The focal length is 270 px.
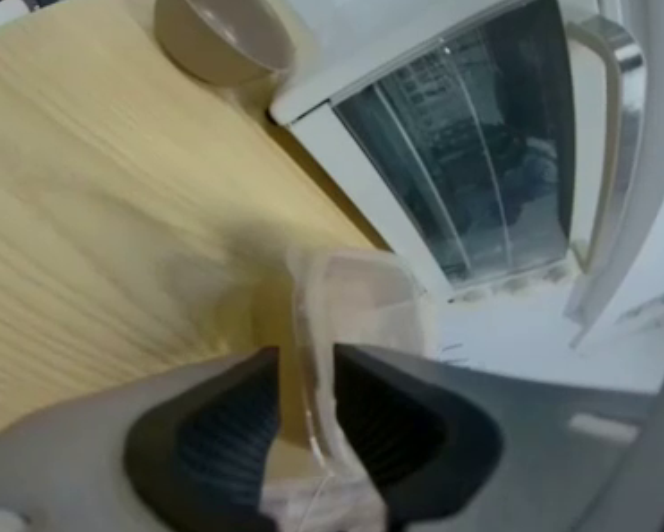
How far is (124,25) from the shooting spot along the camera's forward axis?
0.336ft

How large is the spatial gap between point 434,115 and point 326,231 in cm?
13.8

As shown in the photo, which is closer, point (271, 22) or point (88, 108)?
point (88, 108)

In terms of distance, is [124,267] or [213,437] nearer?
[213,437]

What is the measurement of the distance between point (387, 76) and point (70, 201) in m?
0.21

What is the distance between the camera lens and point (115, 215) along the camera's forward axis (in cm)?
10.2

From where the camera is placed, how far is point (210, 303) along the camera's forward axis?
0.14 m

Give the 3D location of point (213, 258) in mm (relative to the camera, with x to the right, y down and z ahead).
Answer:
(-67, -3, 146)

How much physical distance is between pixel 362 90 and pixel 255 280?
158mm

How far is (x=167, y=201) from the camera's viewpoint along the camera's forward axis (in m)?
0.13

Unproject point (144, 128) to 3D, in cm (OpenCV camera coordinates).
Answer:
(-10.5, -7.5, 11.6)

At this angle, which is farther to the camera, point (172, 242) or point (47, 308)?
point (172, 242)

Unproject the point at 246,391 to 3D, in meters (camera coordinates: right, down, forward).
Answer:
(-0.029, 0.045, 0.089)

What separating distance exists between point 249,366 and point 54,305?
0.08 meters

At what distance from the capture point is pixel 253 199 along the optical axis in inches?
7.08

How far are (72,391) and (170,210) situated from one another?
9.8 centimetres

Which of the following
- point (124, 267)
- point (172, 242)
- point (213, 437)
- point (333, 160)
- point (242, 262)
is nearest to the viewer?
point (213, 437)

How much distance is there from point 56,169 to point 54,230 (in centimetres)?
2.9

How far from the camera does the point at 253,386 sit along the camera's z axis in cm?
9.4

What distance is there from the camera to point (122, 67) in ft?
0.34

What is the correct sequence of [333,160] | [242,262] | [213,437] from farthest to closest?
[333,160] > [242,262] > [213,437]

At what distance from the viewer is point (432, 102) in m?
0.19

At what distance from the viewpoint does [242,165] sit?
17.7cm
